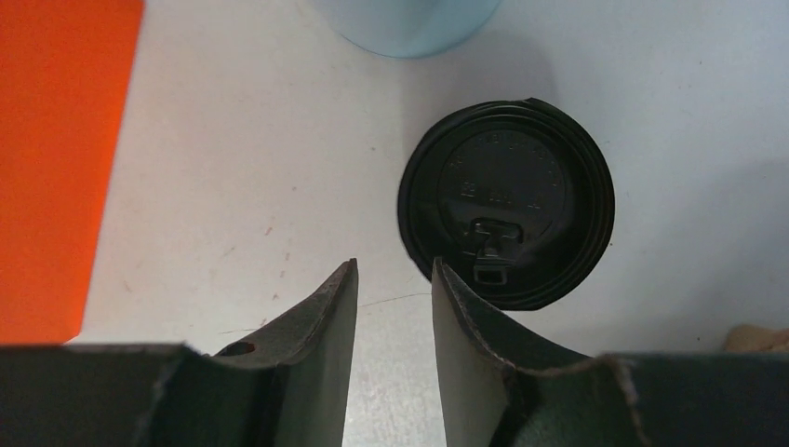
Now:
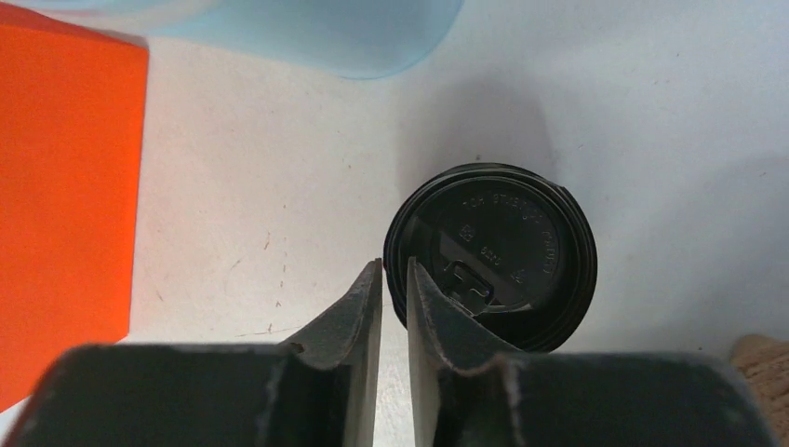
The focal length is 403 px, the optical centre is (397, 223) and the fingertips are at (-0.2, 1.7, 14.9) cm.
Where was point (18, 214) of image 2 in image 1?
out of view
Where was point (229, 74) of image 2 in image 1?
[243, 38]
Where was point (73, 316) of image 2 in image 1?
[19, 311]
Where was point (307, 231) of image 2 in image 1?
[318, 216]
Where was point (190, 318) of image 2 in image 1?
[165, 313]
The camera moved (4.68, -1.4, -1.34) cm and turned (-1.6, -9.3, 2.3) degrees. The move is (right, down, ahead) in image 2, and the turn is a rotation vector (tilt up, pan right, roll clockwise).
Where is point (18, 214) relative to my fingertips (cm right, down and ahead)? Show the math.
Match in image 1: out of view, so can't triangulate
Estimated depth ≈ 19.3 cm
Right of the camera ≈ -18.5 cm
Down from the camera ≈ -0.4 cm
Offset = (right, down, depth) − fingertips = (-18.5, -0.4, 19.3) − (-0.2, 1.7, 14.9) = (-18.3, -2.1, 4.4) cm
Between the fingers? no
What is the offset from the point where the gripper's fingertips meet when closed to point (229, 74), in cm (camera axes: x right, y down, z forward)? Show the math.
Match in image 1: (243, 38)
Lens distortion: small
With the camera's turn undone = (243, 38) rotated by (1.6, 9.3, -2.3) degrees = (306, 38)
Shift in x = 306 − 229 = 77 px
Pixels from centre = 306 − 397 = -91 px
Depth = (focal length × move right − pixels from centre × move ahead) / shift = (403 × 4.68 − (-91) × (-1.34)) / 77 = (1886.04 − 121.94) / 77 = 1764.1 / 77 = 22.9 cm
Right of the camera = (x − centre x) × depth / focal length = (229 − 397) × 22.9 / 403 = -9.5 cm
Down from the camera = (y − centre y) × depth / focal length = (74 − 223) × 22.9 / 403 = -8.5 cm
Offset = (right, down, depth) − fingertips = (-9.5, -8.5, 22.9) − (-0.2, 1.7, 14.9) = (-9.3, -10.2, 8.0) cm
Between the fingers? no
